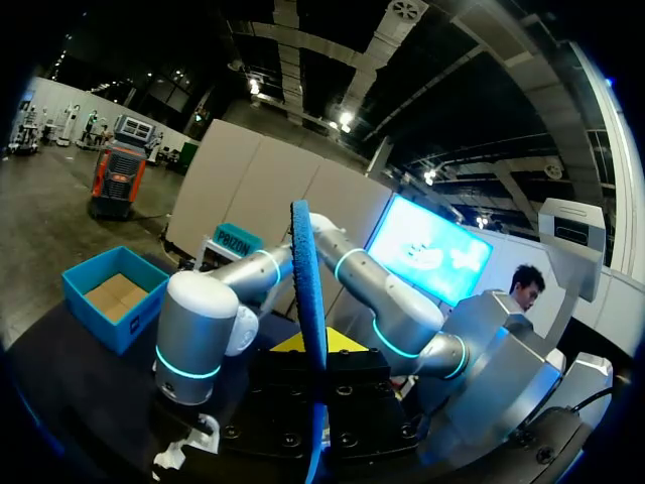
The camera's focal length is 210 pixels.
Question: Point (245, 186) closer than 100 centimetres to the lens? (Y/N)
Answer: N

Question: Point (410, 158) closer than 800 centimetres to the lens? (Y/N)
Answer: Y

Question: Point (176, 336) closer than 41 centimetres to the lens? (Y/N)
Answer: Y

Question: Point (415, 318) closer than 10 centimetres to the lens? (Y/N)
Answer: N

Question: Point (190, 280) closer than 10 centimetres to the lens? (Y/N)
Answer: N

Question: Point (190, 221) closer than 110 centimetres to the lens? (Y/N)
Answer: N

